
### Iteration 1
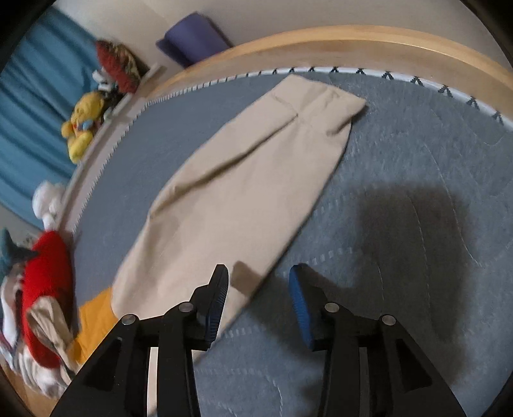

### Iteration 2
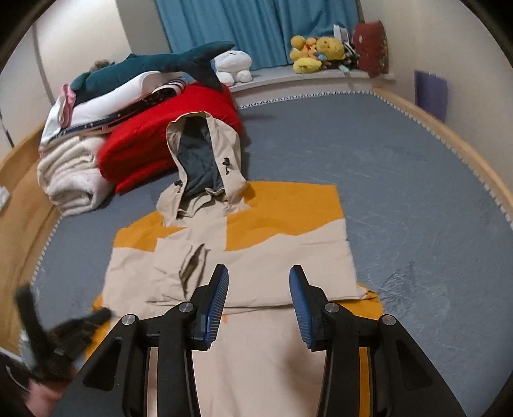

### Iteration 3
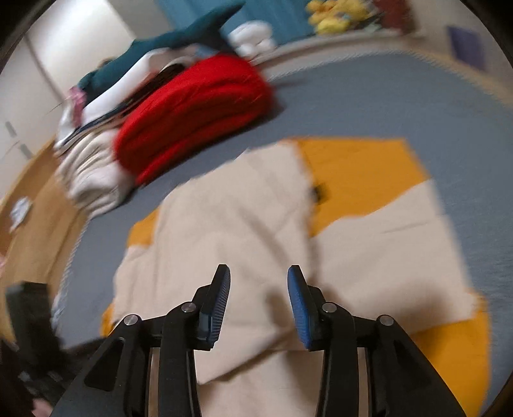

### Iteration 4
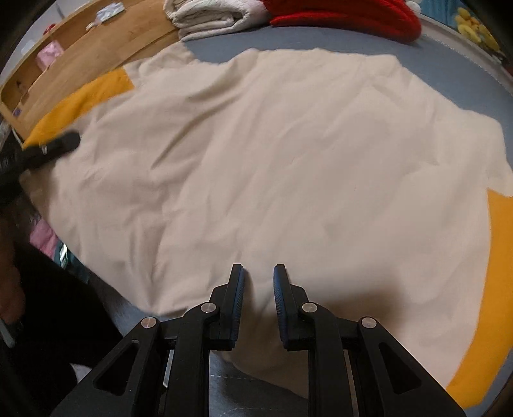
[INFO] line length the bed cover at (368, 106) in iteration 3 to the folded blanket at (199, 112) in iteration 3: 0.417 m
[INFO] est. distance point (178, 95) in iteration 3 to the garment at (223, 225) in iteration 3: 0.366 m
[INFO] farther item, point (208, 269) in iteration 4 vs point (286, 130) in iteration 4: Point (286, 130) in iteration 4
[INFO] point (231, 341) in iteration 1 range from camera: 0.129 m
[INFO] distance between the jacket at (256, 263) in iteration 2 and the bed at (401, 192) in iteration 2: 0.370 m
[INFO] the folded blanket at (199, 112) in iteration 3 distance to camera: 0.452 m
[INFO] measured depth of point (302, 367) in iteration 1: 0.098 m
